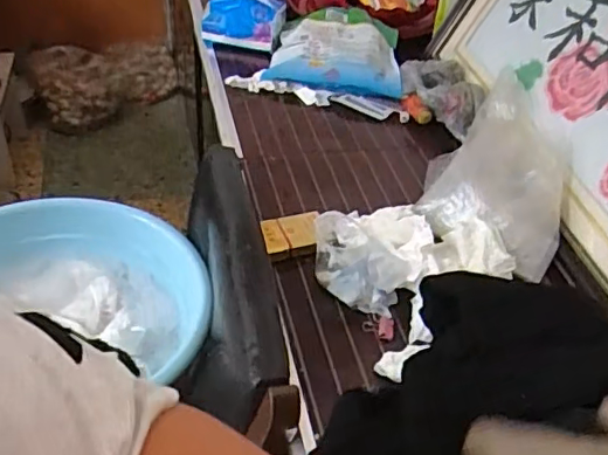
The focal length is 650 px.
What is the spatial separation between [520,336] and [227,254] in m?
0.320

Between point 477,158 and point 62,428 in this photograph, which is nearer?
point 62,428

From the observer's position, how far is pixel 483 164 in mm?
851

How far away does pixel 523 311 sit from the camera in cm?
47.0

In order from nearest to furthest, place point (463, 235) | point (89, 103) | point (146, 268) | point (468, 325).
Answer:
point (468, 325) < point (463, 235) < point (146, 268) < point (89, 103)

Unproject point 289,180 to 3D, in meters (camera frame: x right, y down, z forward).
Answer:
(-0.022, -0.071, 0.985)

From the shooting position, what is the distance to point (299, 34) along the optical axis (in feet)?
3.798

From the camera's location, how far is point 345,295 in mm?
731

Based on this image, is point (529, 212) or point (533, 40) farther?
point (533, 40)

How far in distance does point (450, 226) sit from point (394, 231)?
82 millimetres

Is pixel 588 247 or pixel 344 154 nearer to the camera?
pixel 588 247

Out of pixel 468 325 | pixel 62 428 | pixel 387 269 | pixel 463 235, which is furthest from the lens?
pixel 463 235

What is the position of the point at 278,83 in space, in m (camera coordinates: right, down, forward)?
(-0.042, -0.239, 1.084)

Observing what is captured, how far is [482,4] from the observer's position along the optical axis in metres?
1.106

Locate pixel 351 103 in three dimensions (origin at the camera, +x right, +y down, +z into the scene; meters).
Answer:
(0.080, -0.208, 1.093)

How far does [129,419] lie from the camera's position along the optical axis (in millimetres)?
280

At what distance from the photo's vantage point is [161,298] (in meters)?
0.887

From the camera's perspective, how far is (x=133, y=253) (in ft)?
2.962

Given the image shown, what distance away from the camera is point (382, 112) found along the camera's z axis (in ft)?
3.544

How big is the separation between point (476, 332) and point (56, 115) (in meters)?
2.331

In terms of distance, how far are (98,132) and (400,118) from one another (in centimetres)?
178.0

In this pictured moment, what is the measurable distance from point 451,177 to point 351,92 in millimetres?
320

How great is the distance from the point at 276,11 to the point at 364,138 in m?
0.339
